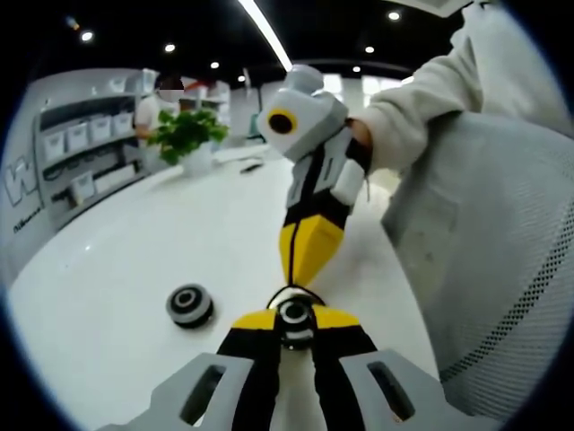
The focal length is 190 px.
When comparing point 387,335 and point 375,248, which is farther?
point 375,248

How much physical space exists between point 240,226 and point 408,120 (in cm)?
27.6

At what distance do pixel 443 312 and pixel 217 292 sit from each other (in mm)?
228

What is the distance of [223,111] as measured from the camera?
150.40 inches

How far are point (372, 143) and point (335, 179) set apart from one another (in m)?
0.099

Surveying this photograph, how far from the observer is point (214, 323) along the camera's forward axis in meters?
0.131

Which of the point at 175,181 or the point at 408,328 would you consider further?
the point at 175,181

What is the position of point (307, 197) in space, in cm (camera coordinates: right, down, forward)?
(1.3, -2.0, 16.5)

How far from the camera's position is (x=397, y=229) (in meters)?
0.243

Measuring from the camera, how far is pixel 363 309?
0.137m

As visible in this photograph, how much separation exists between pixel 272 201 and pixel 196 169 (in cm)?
53.2

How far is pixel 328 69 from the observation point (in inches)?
156.62

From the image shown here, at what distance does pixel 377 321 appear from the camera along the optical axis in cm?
12.3

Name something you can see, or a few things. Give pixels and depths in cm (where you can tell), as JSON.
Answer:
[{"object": "wheel", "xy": [296, 317], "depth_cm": 12.1}, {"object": "black rubber ring", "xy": [289, 293]}]

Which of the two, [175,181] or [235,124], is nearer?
[175,181]

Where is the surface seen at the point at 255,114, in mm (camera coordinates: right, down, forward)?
(-400, -1150, 1827)

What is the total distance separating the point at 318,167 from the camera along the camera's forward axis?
0.575ft

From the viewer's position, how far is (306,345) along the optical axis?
0.109 m
